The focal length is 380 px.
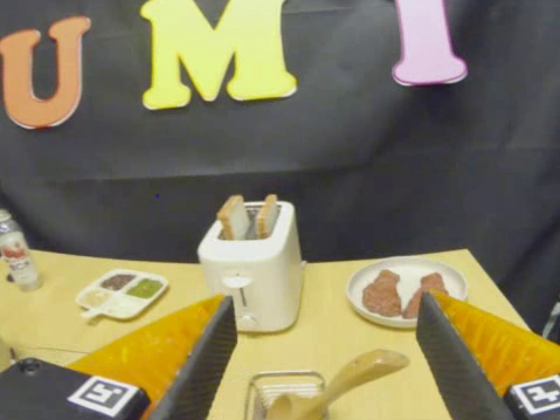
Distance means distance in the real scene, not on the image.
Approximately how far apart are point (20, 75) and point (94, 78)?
0.885 feet

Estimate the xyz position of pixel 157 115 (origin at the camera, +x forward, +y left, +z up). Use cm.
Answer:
(82.2, 29.0, 23.8)

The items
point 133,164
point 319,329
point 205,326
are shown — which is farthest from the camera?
point 133,164

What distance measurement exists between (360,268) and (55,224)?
819 millimetres

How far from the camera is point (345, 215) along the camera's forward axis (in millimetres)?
839

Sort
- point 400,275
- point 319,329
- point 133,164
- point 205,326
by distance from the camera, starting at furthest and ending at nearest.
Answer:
point 133,164 → point 400,275 → point 319,329 → point 205,326

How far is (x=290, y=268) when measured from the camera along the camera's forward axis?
0.560 m

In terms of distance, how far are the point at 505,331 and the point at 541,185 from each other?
852mm

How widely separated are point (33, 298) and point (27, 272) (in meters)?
0.066

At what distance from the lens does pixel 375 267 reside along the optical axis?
0.672 m

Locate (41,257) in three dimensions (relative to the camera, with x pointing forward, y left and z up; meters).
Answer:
(0.870, 0.644, -0.171)

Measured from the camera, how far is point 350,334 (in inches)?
21.13

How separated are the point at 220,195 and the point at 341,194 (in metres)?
0.275

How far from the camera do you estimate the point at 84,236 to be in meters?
0.935

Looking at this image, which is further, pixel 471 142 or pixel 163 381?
pixel 471 142

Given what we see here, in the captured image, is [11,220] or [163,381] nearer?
[163,381]

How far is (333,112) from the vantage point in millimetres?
771

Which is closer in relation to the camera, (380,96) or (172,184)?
(380,96)

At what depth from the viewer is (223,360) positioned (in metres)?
0.135

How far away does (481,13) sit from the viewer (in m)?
0.647

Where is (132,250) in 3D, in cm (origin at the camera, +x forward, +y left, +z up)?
(93.1, 38.2, -13.0)

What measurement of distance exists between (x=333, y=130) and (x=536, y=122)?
47.9cm

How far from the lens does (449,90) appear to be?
2.348ft
